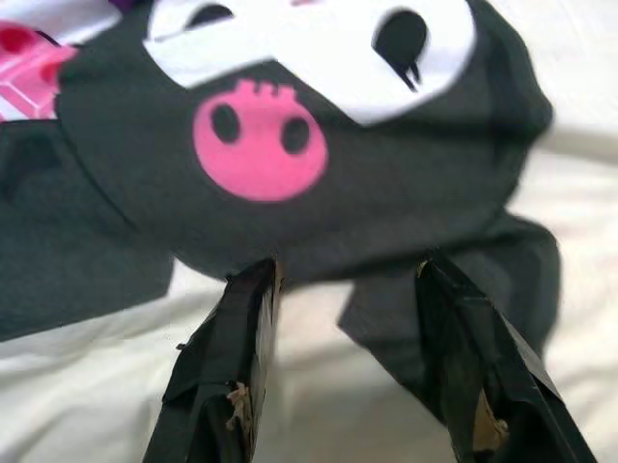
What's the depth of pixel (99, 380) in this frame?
0.106 meters, roughly.

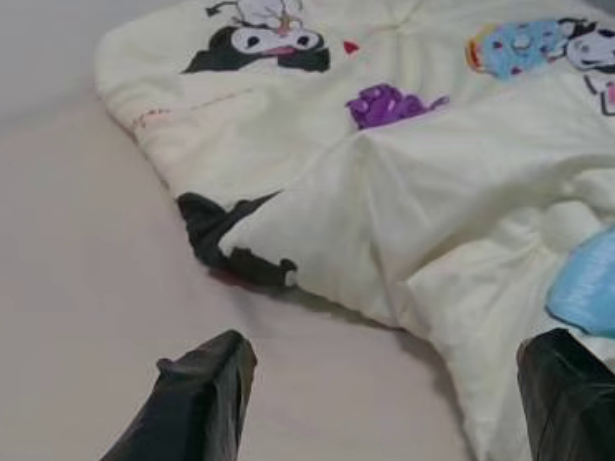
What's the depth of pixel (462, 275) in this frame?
0.430 meters, roughly.

